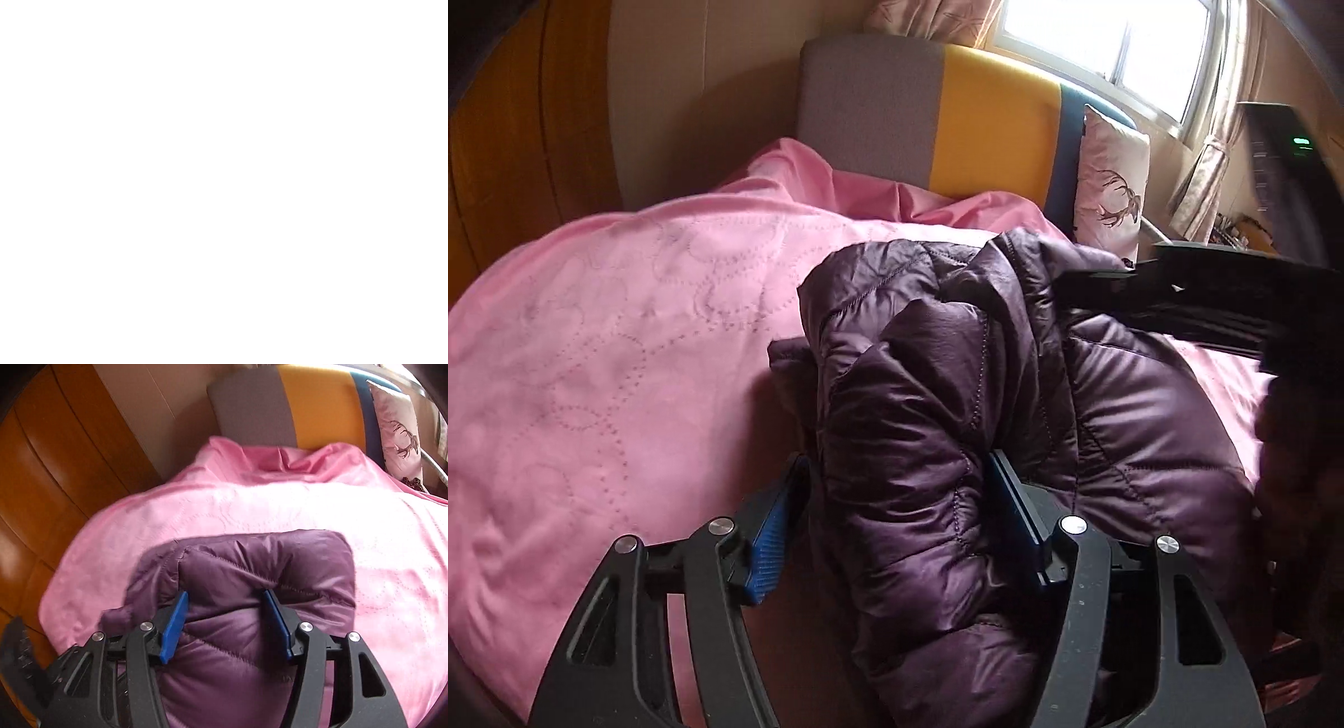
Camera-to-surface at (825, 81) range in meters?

roughly 0.662 m

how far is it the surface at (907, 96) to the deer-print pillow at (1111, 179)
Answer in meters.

roughly 0.652 m

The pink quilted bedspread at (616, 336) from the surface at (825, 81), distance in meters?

roughly 0.863 m

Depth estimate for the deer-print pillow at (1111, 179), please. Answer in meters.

roughly 0.781 m

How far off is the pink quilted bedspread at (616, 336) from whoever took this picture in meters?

roughly 0.233 m

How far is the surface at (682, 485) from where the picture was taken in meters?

roughly 0.168 m

